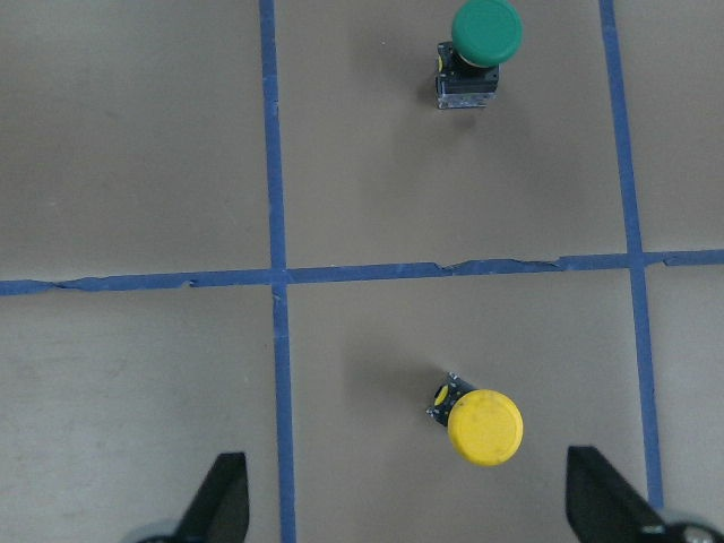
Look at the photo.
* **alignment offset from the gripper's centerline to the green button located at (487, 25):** right by 5 cm / up by 18 cm
